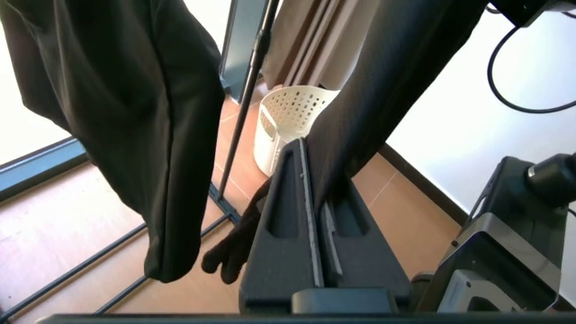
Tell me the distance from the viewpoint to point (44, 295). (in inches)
36.4

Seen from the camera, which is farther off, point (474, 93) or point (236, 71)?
point (236, 71)

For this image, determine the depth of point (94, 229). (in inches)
42.3

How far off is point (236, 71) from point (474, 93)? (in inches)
44.4

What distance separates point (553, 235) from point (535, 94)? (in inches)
33.6

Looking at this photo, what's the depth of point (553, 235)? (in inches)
20.0

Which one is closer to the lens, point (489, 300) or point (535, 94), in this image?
point (489, 300)

